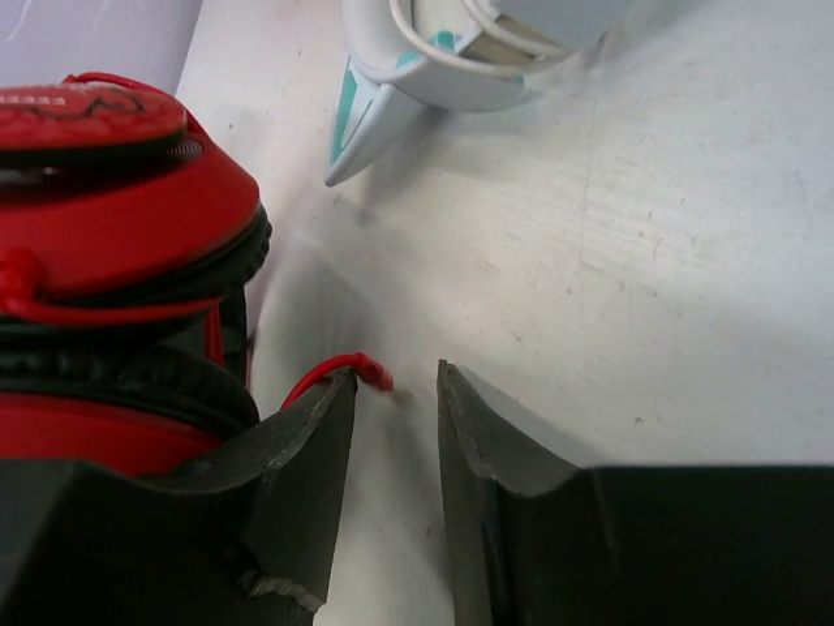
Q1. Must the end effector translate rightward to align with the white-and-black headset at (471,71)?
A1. Yes.

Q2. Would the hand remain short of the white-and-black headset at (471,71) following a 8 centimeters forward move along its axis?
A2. No.

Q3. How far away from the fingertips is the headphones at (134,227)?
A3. Distance is 7.8 centimeters.

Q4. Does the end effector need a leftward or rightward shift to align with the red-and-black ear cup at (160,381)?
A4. Easy: left.

